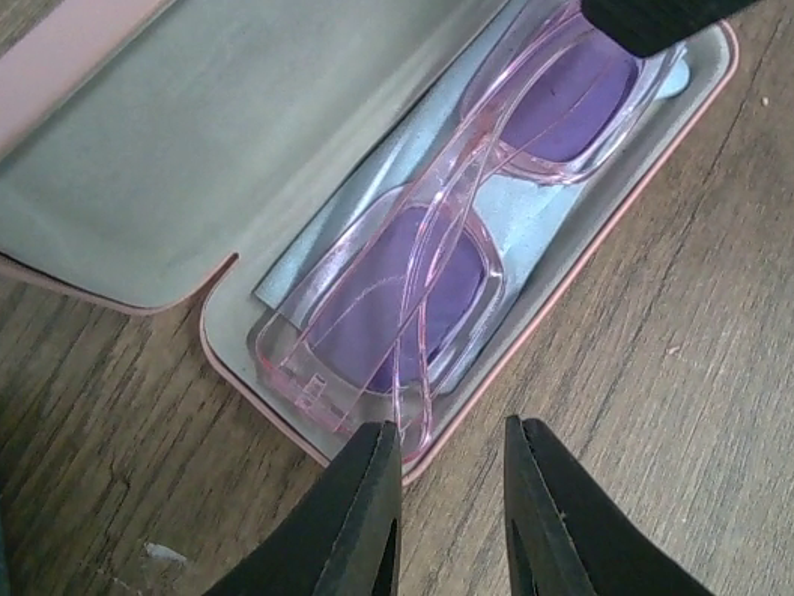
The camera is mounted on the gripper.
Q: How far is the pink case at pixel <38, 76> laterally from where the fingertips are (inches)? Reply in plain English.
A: Laterally, the pink case at pixel <38, 76> lies away from the gripper tips by 2.4 inches left.
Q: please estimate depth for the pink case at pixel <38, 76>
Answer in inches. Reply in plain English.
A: The pink case at pixel <38, 76> lies at roughly 3.4 inches from the camera.
